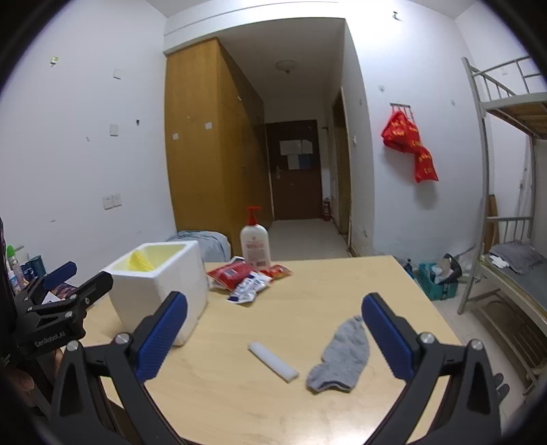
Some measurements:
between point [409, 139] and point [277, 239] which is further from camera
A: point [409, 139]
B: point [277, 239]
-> B
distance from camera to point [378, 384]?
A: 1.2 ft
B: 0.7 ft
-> B
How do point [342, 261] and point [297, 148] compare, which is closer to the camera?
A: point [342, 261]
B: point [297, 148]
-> A
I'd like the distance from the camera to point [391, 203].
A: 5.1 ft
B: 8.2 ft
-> A
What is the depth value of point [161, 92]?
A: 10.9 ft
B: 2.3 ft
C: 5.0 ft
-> C
